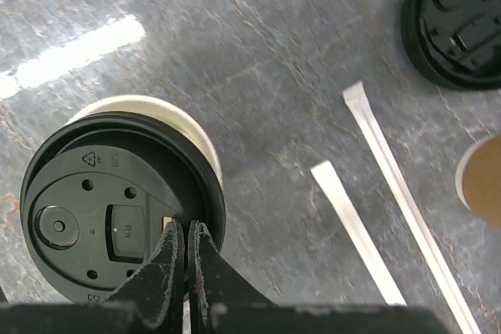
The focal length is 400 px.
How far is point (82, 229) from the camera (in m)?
0.156
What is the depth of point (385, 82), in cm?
27.3
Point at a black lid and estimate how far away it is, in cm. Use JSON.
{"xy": [109, 223], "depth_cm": 15.5}
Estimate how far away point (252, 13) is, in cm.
27.1
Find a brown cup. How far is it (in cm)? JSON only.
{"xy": [492, 183], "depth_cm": 23.3}
